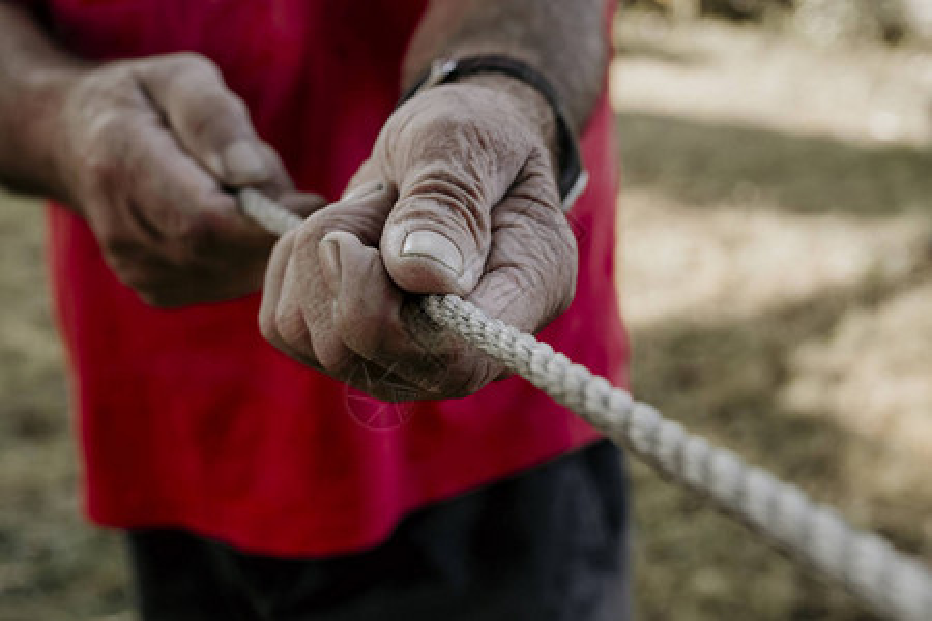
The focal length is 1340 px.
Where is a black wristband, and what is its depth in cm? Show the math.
Position in the image: (537, 83)
Edge pixels: (442, 58), (587, 174)
Size in the image = √((587 - 442)² + (174 - 58)²) = 186 px
Actual size ≈ 6.6 cm
Depth = focal length × actual size / size in the image = 1340 × 6.6 / 186 = 47.5 cm
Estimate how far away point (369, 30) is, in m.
0.566
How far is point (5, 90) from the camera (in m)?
0.602
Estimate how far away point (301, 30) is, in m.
0.557
